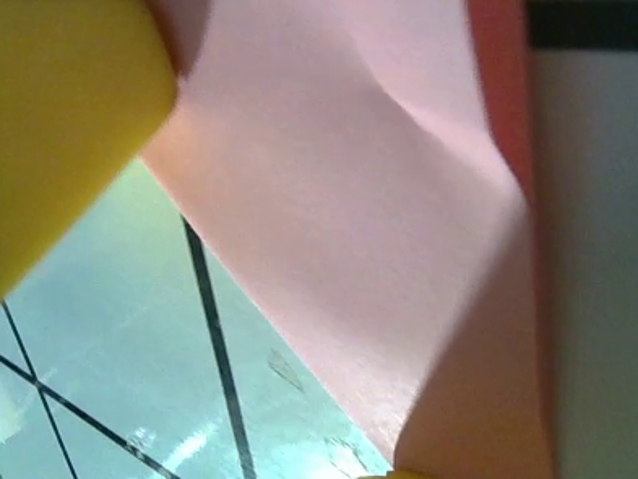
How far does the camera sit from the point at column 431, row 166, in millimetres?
65
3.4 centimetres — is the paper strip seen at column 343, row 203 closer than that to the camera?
no
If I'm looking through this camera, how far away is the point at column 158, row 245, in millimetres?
111
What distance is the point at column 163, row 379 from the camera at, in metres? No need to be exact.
0.13
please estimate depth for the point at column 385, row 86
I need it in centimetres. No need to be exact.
6
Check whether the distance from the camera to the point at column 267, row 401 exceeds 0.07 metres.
yes
